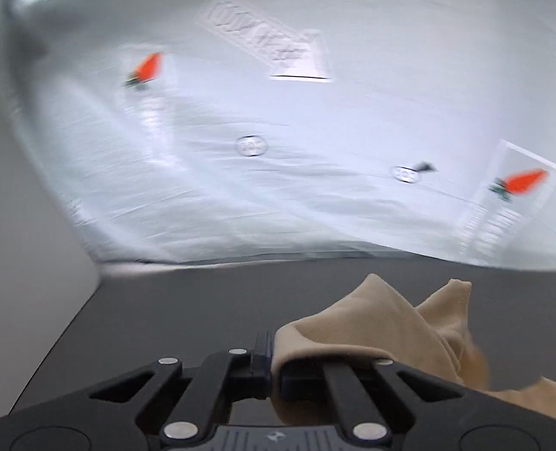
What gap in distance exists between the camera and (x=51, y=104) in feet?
1.38

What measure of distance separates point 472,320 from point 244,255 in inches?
13.83

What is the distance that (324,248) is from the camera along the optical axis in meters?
0.48

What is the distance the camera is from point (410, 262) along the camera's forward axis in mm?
440

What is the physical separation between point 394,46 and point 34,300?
60.6cm

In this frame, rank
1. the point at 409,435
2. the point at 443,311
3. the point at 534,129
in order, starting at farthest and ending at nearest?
the point at 534,129, the point at 443,311, the point at 409,435

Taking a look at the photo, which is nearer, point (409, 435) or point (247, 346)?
point (409, 435)

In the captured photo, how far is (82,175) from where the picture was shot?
1.569ft

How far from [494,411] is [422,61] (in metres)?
0.29

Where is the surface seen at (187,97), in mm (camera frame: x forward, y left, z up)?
(370, 111, 162)

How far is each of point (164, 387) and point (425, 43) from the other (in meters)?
0.32

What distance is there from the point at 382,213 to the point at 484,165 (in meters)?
0.15

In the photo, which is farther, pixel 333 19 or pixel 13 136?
pixel 13 136

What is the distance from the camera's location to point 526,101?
0.748 ft

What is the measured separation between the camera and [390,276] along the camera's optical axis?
427 millimetres

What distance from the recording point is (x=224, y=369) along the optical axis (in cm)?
8.7

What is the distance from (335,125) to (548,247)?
1.103ft

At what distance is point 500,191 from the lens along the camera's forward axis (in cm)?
30.2

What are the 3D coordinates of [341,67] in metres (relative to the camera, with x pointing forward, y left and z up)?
(0.288, -0.062, 0.158)

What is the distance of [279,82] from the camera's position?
12.66 inches

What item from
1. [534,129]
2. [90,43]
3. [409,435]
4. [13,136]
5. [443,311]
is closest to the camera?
[409,435]

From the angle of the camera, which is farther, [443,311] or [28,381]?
[28,381]

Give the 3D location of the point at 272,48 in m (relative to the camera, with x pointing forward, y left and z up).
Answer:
(0.298, 0.005, 0.185)
